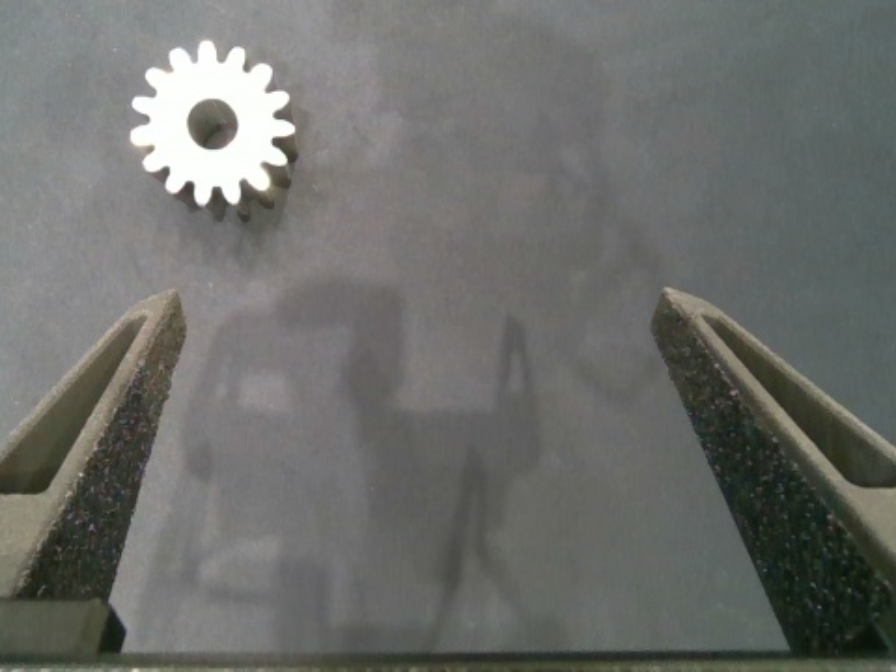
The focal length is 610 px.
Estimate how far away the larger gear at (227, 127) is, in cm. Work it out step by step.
Real size ≈ 5.0 cm
Edges: (135, 109), (292, 141)
Apparent size = √((292 − 135)² + (141 − 109)²) = 160 px
Distance from the camera = focal length × real size ÷ apparent size = 610 × 5.0 ÷ 160 = 19.1 cm
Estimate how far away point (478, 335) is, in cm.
23.1
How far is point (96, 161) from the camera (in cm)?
21.6
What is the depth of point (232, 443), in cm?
22.6
